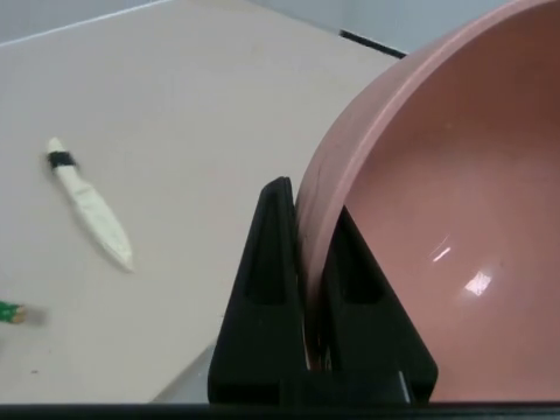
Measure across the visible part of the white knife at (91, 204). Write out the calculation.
True span ≈ 2.7 cm
Endpoints: (78, 214), (102, 197)
Span in the image = √((102 − 78)² + (214 − 197)²) = 29 px
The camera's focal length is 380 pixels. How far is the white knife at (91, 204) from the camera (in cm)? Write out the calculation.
Depth = focal length × true span ÷ span in the image = 380 × 2.7 ÷ 29 = 35.4 cm
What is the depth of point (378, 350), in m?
0.069
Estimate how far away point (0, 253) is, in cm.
32.7
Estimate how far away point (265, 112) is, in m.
0.515
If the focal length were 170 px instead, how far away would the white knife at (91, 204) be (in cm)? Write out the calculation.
Depth = focal length × true span ÷ span in the image = 170 × 2.7 ÷ 29 = 15.8 cm
